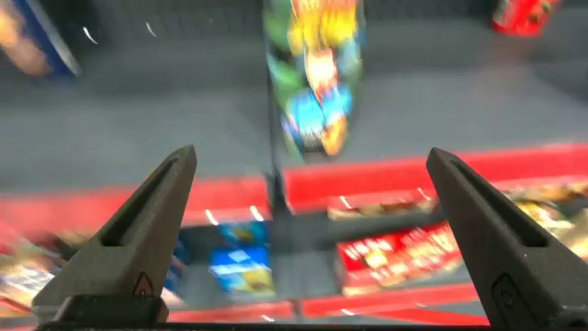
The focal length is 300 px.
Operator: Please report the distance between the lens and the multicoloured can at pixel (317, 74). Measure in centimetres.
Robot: 26.1 centimetres
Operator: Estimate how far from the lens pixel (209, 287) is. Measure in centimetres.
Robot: 64.8 centimetres
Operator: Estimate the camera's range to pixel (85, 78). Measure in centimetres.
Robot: 42.7 centimetres
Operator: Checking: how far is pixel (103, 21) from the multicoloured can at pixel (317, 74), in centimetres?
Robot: 39.9 centimetres
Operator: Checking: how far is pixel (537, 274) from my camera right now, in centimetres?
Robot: 6.8 centimetres
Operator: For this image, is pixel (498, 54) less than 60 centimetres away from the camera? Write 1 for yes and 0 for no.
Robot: 1
